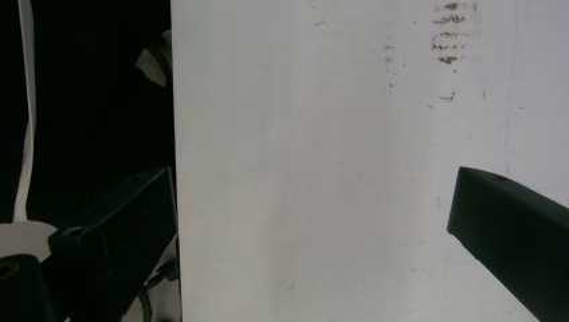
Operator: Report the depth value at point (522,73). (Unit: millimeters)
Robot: Close to 263 mm.
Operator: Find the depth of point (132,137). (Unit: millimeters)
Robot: 334 mm from the camera.
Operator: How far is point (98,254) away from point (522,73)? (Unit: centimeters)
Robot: Estimated: 34.0 cm.
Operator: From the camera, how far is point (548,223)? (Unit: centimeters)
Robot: Somewhere near 6.5 cm.
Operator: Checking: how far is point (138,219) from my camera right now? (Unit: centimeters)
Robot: The camera is 7.4 cm from point (138,219).
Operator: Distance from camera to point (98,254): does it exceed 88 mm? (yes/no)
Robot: No.
